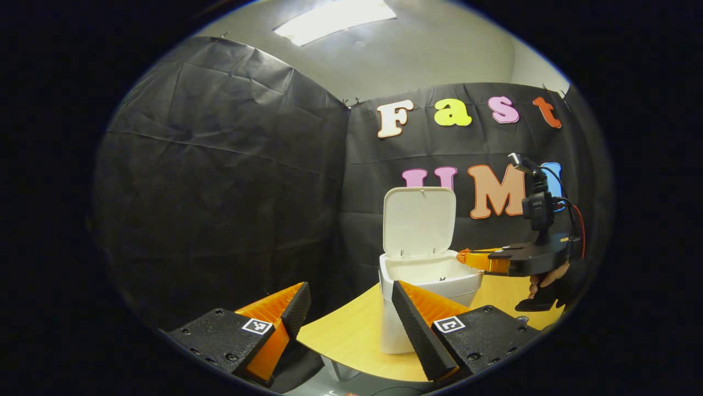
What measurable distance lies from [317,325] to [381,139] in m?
1.12

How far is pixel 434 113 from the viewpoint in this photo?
2.807 ft

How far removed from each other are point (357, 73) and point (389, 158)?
1432 mm

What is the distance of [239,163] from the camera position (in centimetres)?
47.2

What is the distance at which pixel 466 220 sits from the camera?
77.1cm

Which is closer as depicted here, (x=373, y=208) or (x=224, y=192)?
(x=224, y=192)

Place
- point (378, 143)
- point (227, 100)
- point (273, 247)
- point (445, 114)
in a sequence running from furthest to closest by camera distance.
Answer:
point (378, 143) > point (445, 114) > point (273, 247) > point (227, 100)

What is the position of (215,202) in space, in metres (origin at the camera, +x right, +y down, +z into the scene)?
(-0.398, 0.010, 0.398)

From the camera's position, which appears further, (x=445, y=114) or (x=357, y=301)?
(x=445, y=114)

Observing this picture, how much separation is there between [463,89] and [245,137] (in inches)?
48.17

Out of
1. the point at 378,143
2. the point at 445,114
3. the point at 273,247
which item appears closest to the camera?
the point at 273,247

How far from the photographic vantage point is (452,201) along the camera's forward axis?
40.5cm

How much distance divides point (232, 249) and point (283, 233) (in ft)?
0.78

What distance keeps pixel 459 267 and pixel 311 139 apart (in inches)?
33.93

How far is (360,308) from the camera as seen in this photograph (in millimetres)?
460

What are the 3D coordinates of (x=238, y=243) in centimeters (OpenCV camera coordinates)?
(-36.7, 16.5, 46.4)

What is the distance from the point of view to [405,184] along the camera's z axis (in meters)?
0.97

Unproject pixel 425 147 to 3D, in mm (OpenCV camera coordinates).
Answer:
(430, -337, 898)

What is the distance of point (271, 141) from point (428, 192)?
585 millimetres

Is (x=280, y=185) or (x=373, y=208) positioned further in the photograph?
(x=373, y=208)

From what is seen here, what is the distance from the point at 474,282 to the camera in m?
0.23

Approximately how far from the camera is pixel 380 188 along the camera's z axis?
3.408 feet

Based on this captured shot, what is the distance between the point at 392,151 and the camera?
101.4cm
